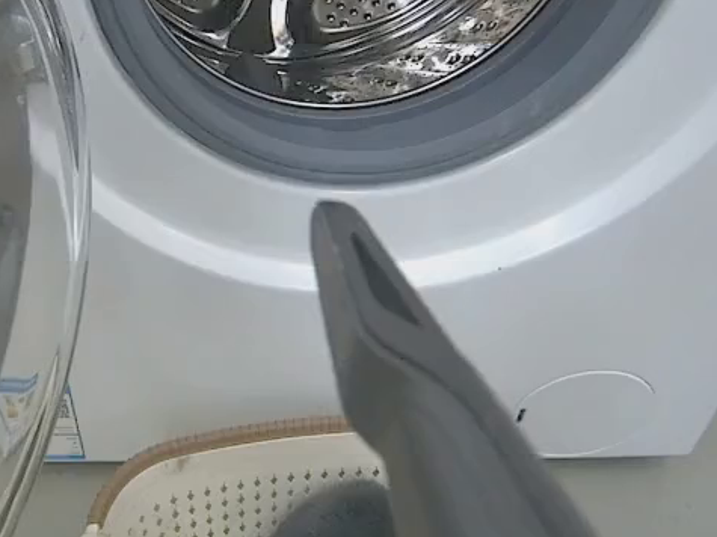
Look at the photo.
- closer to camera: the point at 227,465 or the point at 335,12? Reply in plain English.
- The point at 227,465 is the nearer one.
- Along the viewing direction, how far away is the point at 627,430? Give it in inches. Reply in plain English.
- Roughly 27.8 in from the viewpoint.
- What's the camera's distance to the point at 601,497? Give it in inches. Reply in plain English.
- Somewhere near 28.6 in.
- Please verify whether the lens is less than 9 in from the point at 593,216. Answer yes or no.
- No.
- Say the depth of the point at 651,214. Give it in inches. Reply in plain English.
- Close to 21.3 in.
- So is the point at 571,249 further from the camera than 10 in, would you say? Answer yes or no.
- Yes.
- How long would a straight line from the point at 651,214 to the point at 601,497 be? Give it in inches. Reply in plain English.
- It comes to 11.8 in.
